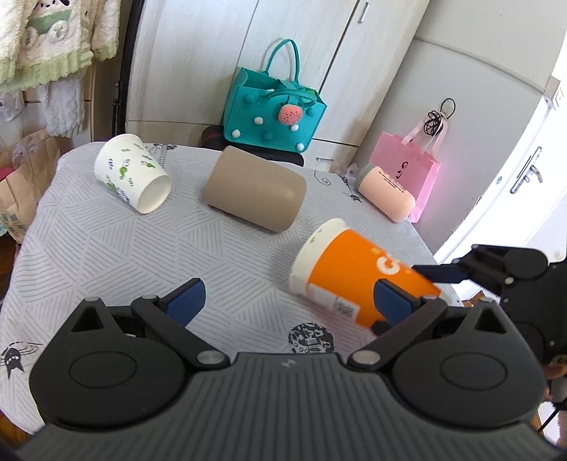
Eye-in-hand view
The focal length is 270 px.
Is the brown cup at (247, 186) small enough across to fit a 3.1 centimetres opening?
Answer: No.
Need the farther of the pink bag at (414, 167) and the orange paper cup at (337, 268) from the camera.
Answer: The pink bag.
How long is the brown cup at (247, 186), measured along its longest visible side? Use centimeters.
Answer: 11 centimetres.
Depth of the white printed cup at (124, 165) from the viewer? Use centimeters.
Answer: 24 centimetres.
What distance is the teal bag at (268, 112) from the camera at? Use centimeters.
Answer: 75 centimetres.
